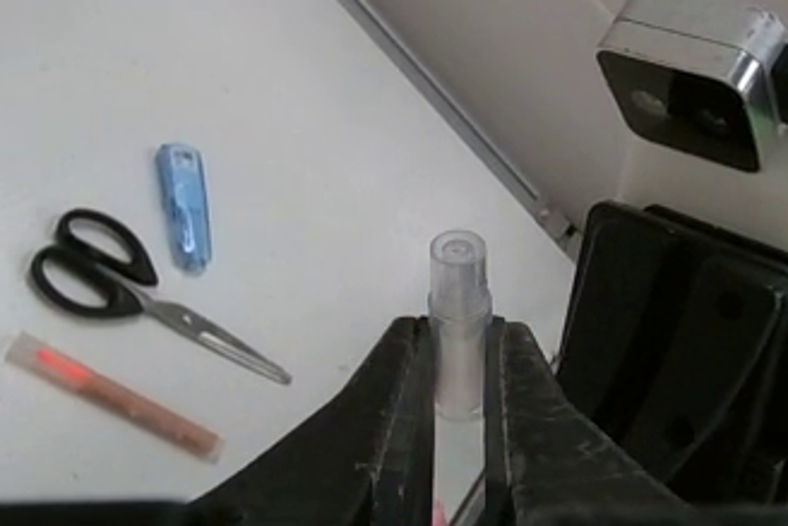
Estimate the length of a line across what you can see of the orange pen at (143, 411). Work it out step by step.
True size ~ 11.5 cm
Edges: (13, 345), (218, 449)
Apparent size = sqrt((218 - 13)**2 + (449 - 345)**2) = 230 px
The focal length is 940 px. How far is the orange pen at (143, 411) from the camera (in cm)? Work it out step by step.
Distance from the camera = focal length * true size / apparent size = 940 * 11.5 / 230 = 47.0 cm
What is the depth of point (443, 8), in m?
0.842
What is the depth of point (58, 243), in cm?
50.0
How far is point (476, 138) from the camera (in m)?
0.847
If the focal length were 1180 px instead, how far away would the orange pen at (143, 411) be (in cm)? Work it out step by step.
Distance from the camera = focal length * true size / apparent size = 1180 * 11.5 / 230 = 59.0 cm
